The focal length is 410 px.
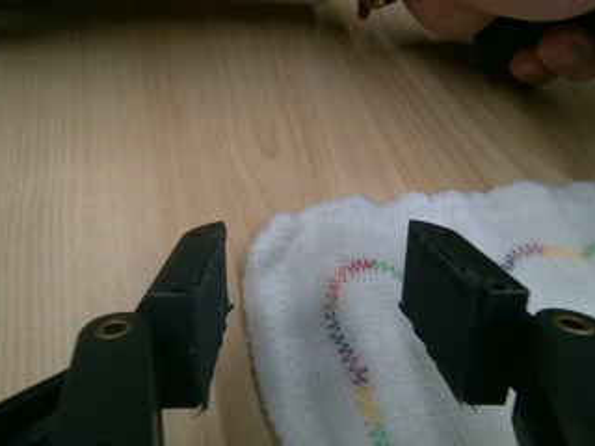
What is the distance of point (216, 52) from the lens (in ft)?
0.597

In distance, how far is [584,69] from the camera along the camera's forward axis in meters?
0.168

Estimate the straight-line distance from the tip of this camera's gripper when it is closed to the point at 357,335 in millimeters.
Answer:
35

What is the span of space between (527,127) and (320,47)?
0.101 metres

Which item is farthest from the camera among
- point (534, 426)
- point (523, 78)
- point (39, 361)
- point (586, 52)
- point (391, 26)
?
point (391, 26)

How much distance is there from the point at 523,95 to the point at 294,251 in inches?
5.51

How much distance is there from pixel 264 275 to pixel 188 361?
0.213ft

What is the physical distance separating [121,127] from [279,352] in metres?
0.104

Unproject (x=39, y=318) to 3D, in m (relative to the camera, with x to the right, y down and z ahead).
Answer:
(-0.077, 0.029, 0.117)

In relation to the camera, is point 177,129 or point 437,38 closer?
point 177,129

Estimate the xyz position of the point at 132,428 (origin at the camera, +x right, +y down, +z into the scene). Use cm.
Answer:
(-1.9, 2.4, 4.6)

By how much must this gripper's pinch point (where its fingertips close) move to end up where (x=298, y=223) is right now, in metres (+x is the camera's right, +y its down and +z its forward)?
(-0.004, -0.006, 0.031)

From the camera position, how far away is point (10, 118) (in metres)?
0.150

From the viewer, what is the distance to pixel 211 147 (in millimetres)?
155

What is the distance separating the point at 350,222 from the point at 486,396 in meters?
0.080

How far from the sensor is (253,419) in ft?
0.367

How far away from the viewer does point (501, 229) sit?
0.507ft

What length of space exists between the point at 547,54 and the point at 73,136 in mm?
192

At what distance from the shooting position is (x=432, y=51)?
0.661 ft

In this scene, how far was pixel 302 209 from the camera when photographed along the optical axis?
5.80 inches

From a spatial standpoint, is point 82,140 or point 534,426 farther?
point 82,140

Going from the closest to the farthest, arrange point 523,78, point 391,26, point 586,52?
point 586,52 < point 523,78 < point 391,26

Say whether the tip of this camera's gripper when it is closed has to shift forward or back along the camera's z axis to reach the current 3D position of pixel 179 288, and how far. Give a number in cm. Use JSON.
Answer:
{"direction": "back", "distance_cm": 4.4}

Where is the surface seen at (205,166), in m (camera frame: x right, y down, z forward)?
(-0.035, -0.021, 0.151)

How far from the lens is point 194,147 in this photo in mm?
154

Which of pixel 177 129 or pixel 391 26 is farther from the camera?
pixel 391 26

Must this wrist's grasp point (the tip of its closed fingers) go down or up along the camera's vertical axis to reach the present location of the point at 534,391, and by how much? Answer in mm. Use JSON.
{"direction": "down", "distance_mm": 21}
